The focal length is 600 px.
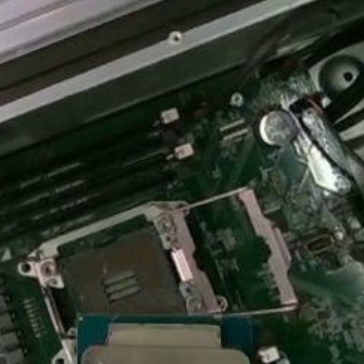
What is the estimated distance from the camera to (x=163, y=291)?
0.34 m

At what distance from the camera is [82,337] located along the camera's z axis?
156mm

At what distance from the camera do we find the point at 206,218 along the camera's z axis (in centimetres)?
34.2

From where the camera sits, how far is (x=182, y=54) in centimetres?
20.0

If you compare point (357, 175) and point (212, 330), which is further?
point (357, 175)

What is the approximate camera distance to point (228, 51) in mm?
276

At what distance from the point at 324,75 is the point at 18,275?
214 millimetres

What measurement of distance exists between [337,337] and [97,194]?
15.1cm

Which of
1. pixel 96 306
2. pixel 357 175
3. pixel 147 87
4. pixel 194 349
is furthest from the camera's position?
pixel 357 175

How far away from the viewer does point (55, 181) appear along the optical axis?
33.4 cm

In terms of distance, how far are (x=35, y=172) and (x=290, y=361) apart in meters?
0.17

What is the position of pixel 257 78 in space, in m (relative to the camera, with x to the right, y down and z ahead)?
(0.042, -0.060, 0.347)

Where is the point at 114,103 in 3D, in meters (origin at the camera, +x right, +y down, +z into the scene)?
(-0.036, -0.042, 0.315)

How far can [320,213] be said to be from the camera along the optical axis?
13.66 inches

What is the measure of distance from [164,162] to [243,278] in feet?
0.25

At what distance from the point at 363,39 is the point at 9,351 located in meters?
0.27

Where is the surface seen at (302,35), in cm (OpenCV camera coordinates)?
(6.1, -7.6, 31.1)

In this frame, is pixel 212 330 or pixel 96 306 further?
pixel 96 306

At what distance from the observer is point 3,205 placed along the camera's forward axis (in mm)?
332

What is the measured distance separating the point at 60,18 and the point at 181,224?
0.15 m

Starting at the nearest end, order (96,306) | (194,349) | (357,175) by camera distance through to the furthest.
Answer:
(194,349)
(96,306)
(357,175)

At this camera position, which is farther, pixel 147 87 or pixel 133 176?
pixel 133 176

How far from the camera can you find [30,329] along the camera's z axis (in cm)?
33.3
